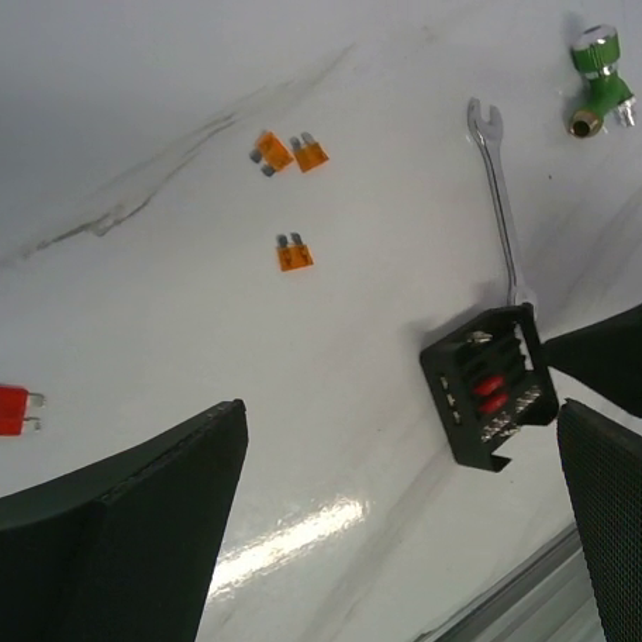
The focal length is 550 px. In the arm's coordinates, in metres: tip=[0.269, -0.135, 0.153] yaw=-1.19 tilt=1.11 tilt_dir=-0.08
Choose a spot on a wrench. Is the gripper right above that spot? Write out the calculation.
Wrench: at (487, 134)
Spot straight below the gripper: (178, 391)
Error right in the picture ≈ 0.222 m
Error up in the picture ≈ 0.187 m
Picture right, in the arm's axes = (cos(yaw), sin(yaw)) = (cos(-1.19), sin(-1.19)) = (0.372, -0.928)
Picture up, in the arm's axes = (-sin(yaw), cos(yaw)) = (0.928, 0.372)
Move = error right × picture right + error up × picture up = 0.222 × (0.372, -0.928) + 0.187 × (0.928, 0.372) = (0.256, -0.136) m
Target = tip + move = (0.269, -0.135) + (0.256, -0.136) = (0.525, -0.271) m
Length of the move = √(0.256² + (-0.136)²) = 0.290 m
Lined up (within 0.02 m)? 0.290 ≥ 0.02, so no
